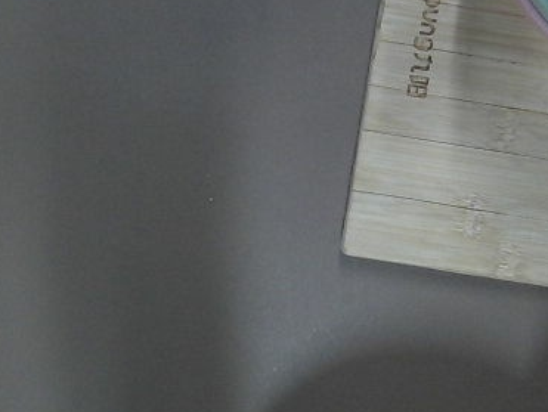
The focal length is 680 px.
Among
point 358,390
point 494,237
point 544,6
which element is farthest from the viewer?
point 358,390

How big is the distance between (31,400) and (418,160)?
240 millimetres

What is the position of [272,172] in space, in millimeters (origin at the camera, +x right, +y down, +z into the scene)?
(-1, -18, 355)

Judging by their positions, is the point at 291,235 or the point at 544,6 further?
the point at 291,235

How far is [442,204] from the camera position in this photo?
33.9cm

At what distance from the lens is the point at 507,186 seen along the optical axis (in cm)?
33.6

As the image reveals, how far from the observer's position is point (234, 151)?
355mm

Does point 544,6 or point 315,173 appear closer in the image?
point 544,6

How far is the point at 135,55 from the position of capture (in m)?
0.353

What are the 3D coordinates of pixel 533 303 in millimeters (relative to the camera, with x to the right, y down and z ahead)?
(138, 52, 355)

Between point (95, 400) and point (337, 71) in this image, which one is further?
point (95, 400)

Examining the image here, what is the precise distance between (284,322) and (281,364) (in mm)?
23

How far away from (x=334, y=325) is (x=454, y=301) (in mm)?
65

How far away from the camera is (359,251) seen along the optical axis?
0.344 m

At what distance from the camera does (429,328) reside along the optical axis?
0.360 meters

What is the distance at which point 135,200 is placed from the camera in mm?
361

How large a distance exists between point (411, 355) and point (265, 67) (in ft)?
0.558

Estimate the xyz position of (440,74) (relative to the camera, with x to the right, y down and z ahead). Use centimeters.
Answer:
(8.2, -6.5, 33.0)

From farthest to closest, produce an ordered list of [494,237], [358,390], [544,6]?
1. [358,390]
2. [494,237]
3. [544,6]

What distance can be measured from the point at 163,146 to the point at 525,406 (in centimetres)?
23.7

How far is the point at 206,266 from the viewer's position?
14.30 inches

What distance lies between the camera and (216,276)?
1.193ft

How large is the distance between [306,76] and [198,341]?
151 millimetres
